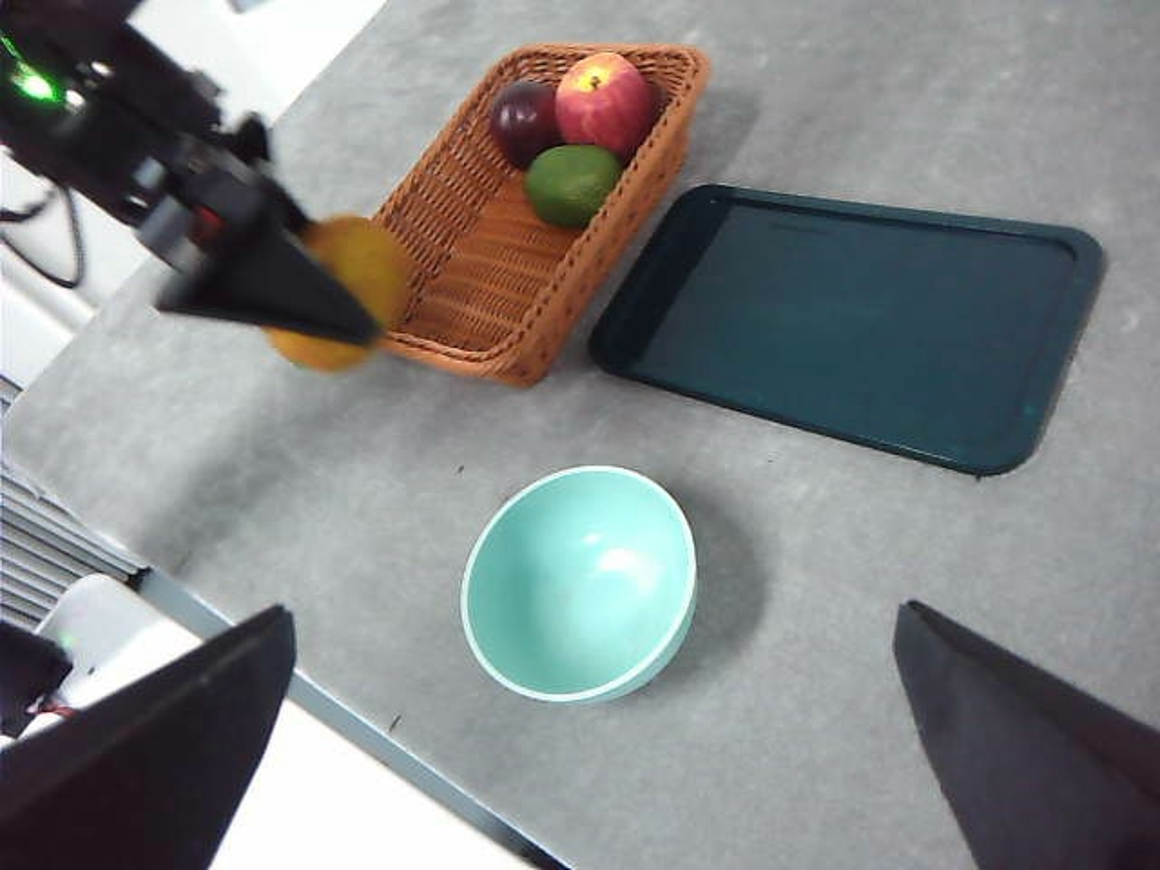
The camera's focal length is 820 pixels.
- What's the end-to-end length of the dark tray @ (852, 319)?
- roughly 26.8cm
- Determine the distance from the wicker basket @ (528, 218) to the dark tray @ (852, 319).
- roughly 26.2cm
